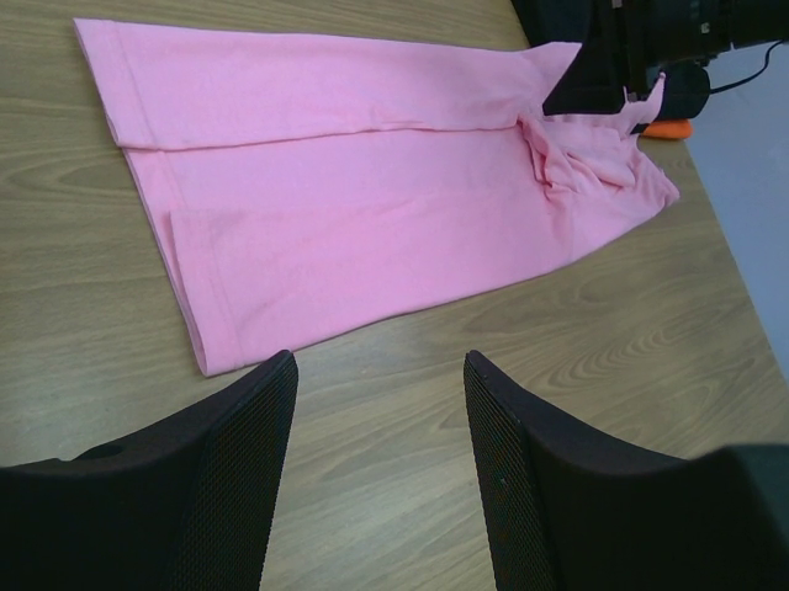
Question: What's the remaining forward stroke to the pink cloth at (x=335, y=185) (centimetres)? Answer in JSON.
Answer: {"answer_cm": 22.6}

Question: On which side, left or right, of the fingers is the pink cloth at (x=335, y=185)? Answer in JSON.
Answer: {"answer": "left"}

